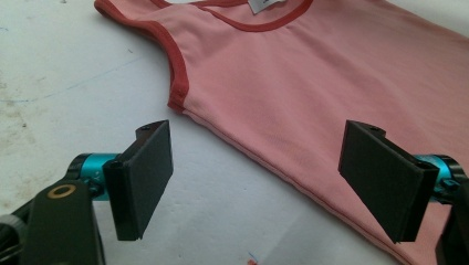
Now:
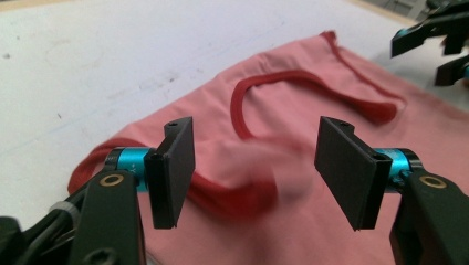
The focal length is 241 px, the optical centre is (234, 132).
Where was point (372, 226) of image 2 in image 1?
on the gripper
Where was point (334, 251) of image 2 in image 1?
hidden
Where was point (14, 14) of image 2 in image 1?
out of view
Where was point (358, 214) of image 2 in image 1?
on the gripper
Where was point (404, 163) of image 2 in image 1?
on the gripper
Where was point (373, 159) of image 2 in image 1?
on the gripper
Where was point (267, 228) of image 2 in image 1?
hidden
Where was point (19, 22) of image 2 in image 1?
out of view
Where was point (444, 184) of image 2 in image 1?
on the gripper
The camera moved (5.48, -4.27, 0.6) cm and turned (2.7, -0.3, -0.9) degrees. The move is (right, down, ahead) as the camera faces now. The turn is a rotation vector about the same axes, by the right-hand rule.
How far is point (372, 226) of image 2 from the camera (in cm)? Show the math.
Match in image 1: it moves with the camera, so can't triangulate
Depth by eye ≈ 7.9 cm
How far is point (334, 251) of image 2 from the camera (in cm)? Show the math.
Match in image 1: hidden, so can't triangulate
Depth by eye ≈ 14.3 cm
